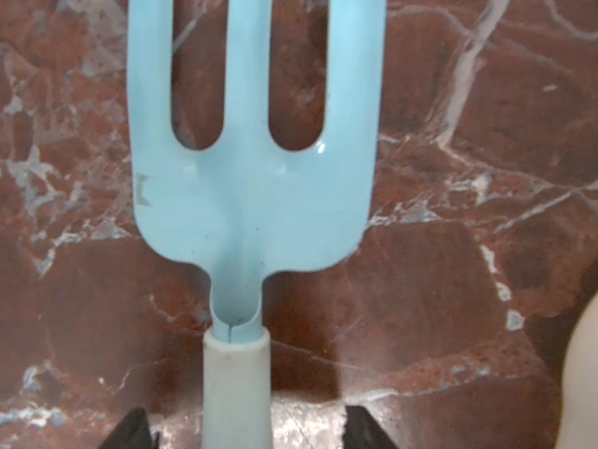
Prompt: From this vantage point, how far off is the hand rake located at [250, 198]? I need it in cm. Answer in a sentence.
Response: The hand rake located at [250, 198] is at a depth of 8.4 cm.

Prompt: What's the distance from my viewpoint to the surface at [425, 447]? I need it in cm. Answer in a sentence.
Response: Looking through the camera, the surface at [425, 447] is about 11.2 cm away.

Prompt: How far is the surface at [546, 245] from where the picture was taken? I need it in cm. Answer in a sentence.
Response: The surface at [546, 245] lies at roughly 10.9 cm from the camera.

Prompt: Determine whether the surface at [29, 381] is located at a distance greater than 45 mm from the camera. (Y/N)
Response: Y.

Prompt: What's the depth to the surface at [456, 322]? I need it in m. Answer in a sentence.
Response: The camera is separated from the surface at [456, 322] by 0.108 m.

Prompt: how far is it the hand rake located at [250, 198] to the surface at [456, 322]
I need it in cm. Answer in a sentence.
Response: From the hand rake located at [250, 198] to the surface at [456, 322] it is 7.2 cm.

